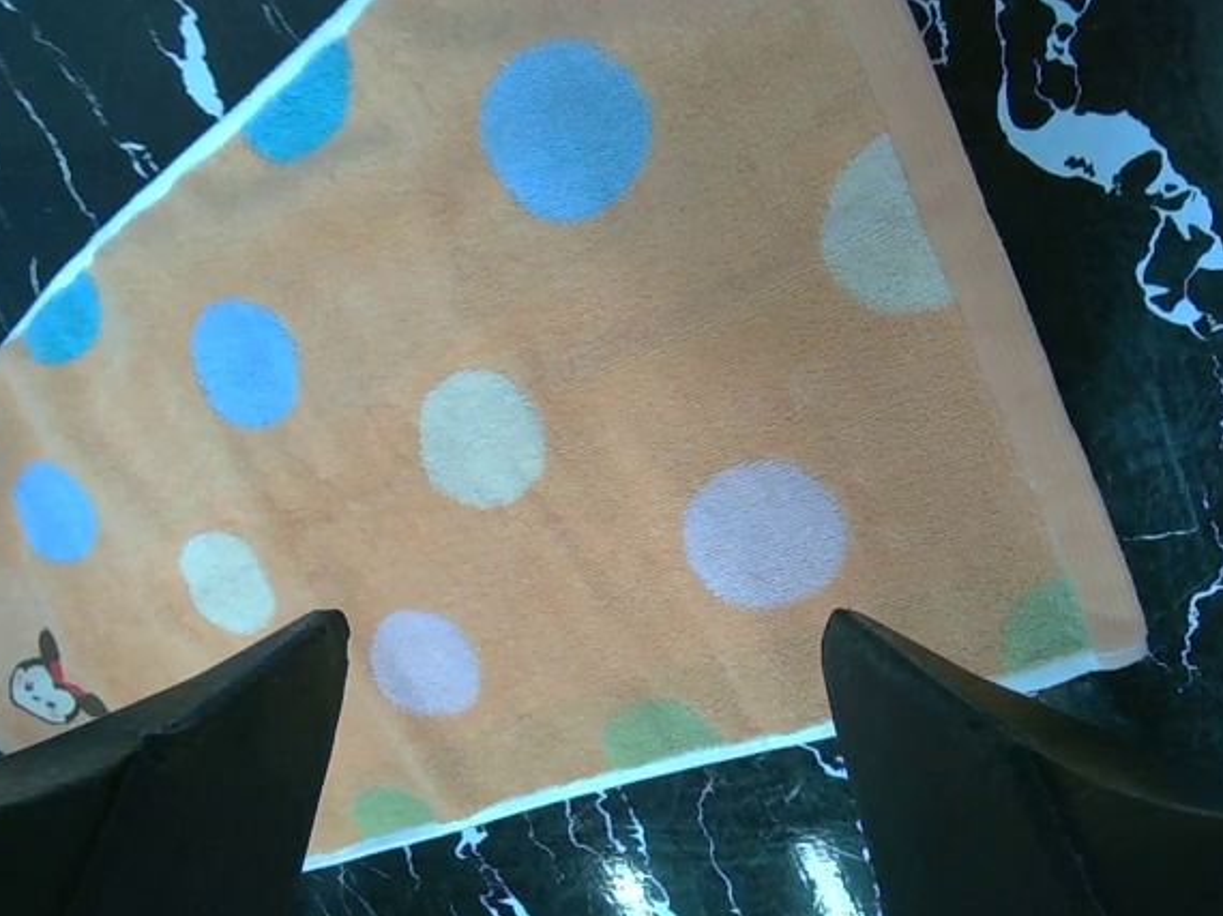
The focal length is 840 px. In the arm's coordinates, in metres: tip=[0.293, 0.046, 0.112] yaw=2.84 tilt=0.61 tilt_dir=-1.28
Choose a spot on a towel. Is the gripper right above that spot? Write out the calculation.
Towel: at (576, 340)
Going straight down, the gripper lands at: (715, 465)
Gap right in the image ~ -0.041 m
Gap up in the image ~ 0.033 m
Image right, in the arm's axes = (cos(yaw), sin(yaw)) = (cos(2.84), sin(2.84)) = (-0.955, 0.297)
Image up, in the arm's axes = (-sin(yaw), cos(yaw)) = (-0.297, -0.955)
Move = gap right * image right + gap up * image up = -0.041 * (-0.955, 0.297) + 0.033 * (-0.297, -0.955) = (0.029, -0.044) m
Goal = tip + move = (0.293, 0.046) + (0.029, -0.044) = (0.322, 0.002) m
Distance to move = sqrt(0.029**2 + (-0.044)**2) = 0.053 m
Lined up (within 0.02 m)? 0.053 >= 0.02, so no
